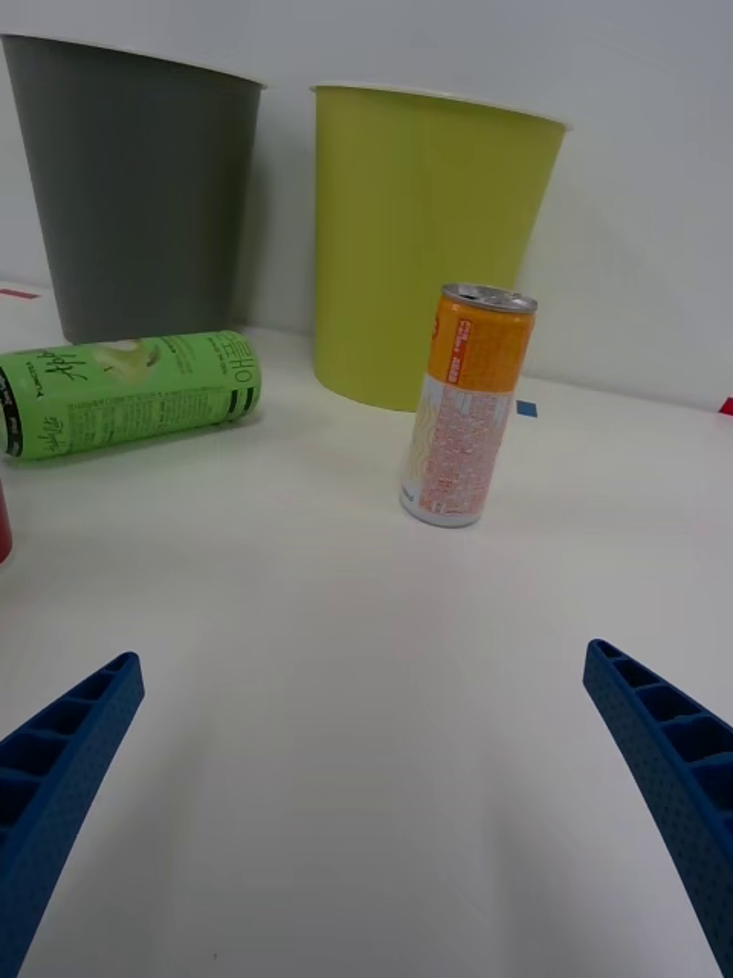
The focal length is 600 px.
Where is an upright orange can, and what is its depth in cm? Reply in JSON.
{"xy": [466, 405], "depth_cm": 32.1}
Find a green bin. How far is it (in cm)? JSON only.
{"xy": [437, 243], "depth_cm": 43.6}
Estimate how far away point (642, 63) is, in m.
0.509
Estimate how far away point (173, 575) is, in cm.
29.0
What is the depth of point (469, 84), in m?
0.538
